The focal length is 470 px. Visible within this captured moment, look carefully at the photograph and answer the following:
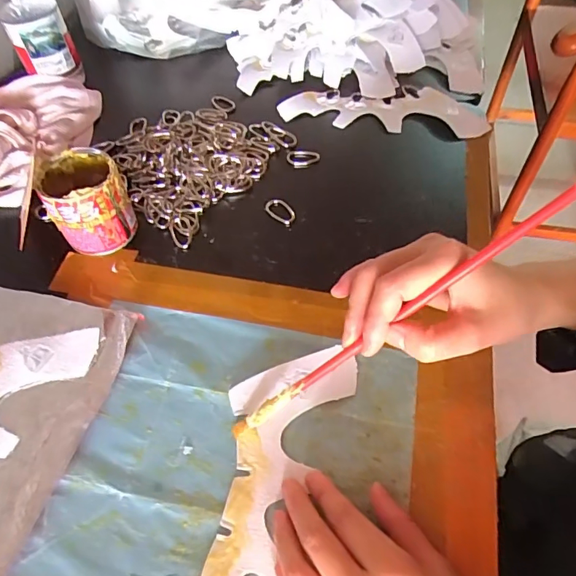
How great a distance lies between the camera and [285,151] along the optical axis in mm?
497

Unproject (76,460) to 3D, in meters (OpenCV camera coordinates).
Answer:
(-0.145, 0.118, 0.320)

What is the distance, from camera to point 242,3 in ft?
1.937

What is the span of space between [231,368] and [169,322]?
0.069 meters

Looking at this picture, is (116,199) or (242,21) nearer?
(116,199)

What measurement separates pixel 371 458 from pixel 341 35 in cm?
47.1

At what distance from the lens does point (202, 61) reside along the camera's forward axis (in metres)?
0.597

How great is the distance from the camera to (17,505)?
0.303 m

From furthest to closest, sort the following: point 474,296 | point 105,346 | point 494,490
point 105,346 → point 494,490 → point 474,296

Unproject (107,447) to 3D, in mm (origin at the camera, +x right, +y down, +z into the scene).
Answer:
(-125, 111, 323)

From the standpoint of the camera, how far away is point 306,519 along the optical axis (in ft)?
0.876

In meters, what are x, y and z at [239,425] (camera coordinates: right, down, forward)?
(-0.034, 0.096, 0.326)

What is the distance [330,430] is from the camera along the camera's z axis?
0.326 metres

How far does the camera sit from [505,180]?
147.9cm

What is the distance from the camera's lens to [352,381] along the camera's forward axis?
0.339 metres

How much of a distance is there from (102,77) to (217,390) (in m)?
0.540

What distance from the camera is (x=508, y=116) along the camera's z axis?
1544mm

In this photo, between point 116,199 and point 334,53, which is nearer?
point 116,199

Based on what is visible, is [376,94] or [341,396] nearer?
[341,396]

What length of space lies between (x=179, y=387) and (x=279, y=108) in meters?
0.335

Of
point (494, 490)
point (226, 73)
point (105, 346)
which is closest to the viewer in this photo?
point (494, 490)

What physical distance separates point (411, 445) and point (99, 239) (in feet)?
0.993

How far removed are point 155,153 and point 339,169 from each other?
0.190 metres
